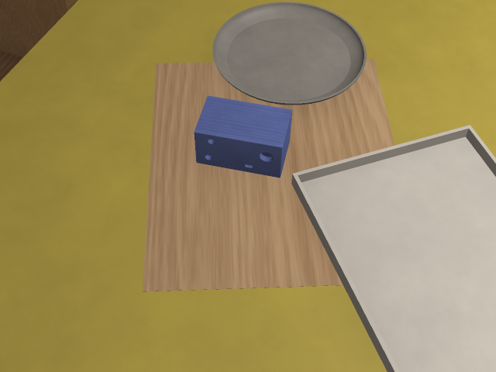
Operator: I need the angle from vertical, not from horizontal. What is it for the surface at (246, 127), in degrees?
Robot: 90 deg
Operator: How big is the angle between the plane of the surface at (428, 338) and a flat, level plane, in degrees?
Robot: 0 deg
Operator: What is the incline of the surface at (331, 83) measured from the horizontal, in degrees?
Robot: 0 deg
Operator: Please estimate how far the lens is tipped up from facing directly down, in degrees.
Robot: 38 deg
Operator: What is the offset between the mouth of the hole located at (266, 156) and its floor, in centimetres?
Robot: 0.6 cm
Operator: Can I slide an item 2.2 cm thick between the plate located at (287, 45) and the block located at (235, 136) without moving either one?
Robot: yes
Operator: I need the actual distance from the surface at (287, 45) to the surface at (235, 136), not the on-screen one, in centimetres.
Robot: 20.5 cm
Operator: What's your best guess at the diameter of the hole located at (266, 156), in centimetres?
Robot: 1.4 cm
